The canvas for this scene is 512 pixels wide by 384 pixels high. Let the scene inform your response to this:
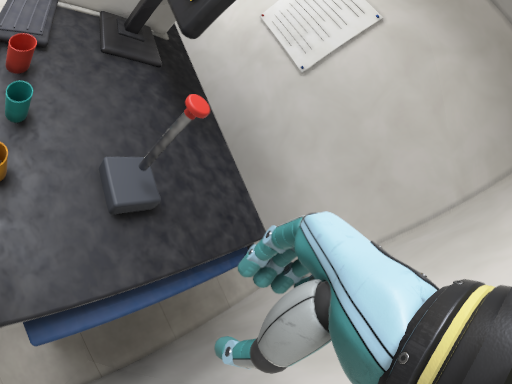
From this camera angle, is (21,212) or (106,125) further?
(106,125)

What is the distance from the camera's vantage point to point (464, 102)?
1073mm

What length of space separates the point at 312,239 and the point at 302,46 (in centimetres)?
189.6

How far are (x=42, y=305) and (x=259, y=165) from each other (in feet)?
5.745

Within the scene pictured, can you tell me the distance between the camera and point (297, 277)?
0.199m

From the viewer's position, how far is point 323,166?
64.97 inches

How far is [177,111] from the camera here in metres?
0.798

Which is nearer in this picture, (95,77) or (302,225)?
(302,225)

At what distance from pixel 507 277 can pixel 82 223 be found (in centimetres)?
92.8

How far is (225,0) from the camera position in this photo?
0.470m

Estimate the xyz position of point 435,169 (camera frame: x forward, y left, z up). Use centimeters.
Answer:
(123.2, -108.8, 13.6)

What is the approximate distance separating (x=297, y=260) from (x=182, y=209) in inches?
19.26

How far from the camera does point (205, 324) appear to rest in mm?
1369

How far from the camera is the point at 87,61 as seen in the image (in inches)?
22.18

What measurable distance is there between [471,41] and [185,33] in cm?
172.4

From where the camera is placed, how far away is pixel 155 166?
62.5 cm

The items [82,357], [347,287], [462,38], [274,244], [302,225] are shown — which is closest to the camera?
[347,287]

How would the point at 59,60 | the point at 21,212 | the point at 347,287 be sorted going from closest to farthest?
the point at 347,287, the point at 21,212, the point at 59,60

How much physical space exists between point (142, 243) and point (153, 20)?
0.945 meters

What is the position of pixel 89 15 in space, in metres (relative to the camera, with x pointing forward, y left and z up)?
(0.628, 0.636, 0.674)

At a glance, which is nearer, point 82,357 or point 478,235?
point 478,235

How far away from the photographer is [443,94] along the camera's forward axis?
1146mm

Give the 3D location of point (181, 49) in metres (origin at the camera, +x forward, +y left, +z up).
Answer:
(1.020, 0.357, 0.682)
